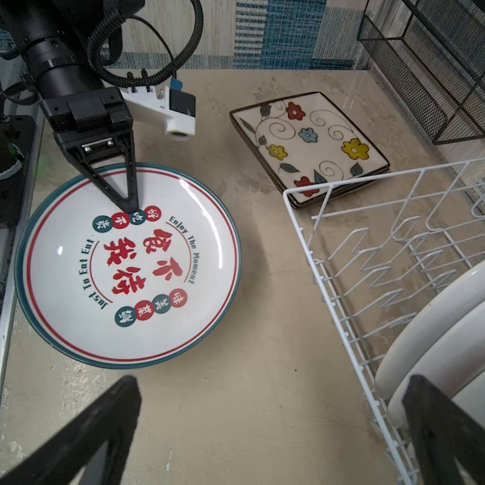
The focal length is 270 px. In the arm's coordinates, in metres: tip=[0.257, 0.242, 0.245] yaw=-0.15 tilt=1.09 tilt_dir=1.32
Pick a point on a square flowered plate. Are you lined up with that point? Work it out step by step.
Square flowered plate: at (308, 143)
Spot straight below the gripper: (230, 429)
Gap right in the picture ~ 0.095 m
Gap up in the picture ~ 0.396 m
Picture right, in the arm's axes = (cos(yaw), sin(yaw)) = (cos(-0.15), sin(-0.15)) = (0.989, -0.149)
Picture up, in the arm's axes = (-sin(yaw), cos(yaw)) = (0.149, 0.989)
Move = gap right * picture right + gap up * picture up = 0.095 * (0.989, -0.149) + 0.396 * (0.149, 0.989) = (0.153, 0.377) m
New position = tip + move = (0.257, 0.242) + (0.153, 0.377) = (0.410, 0.619) m
Length of the move = sqrt(0.153**2 + 0.377**2) = 0.407 m
Lined up (within 0.02 m)? 0.407 >= 0.02, so no
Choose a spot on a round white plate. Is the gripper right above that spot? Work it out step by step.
Round white plate: at (128, 268)
Spot straight below the gripper: (230, 429)
Gap right in the picture ~ -0.126 m
Gap up in the picture ~ 0.133 m
Picture right, in the arm's axes = (cos(yaw), sin(yaw)) = (cos(-0.15), sin(-0.15)) = (0.989, -0.149)
Picture up, in the arm's axes = (-sin(yaw), cos(yaw)) = (0.149, 0.989)
Move = gap right * picture right + gap up * picture up = -0.126 * (0.989, -0.149) + 0.133 * (0.149, 0.989) = (-0.105, 0.150) m
New position = tip + move = (0.257, 0.242) + (-0.105, 0.150) = (0.152, 0.392) m
Length of the move = sqrt((-0.105)**2 + 0.150**2) = 0.183 m
Lined up (within 0.02 m)? 0.183 >= 0.02, so no
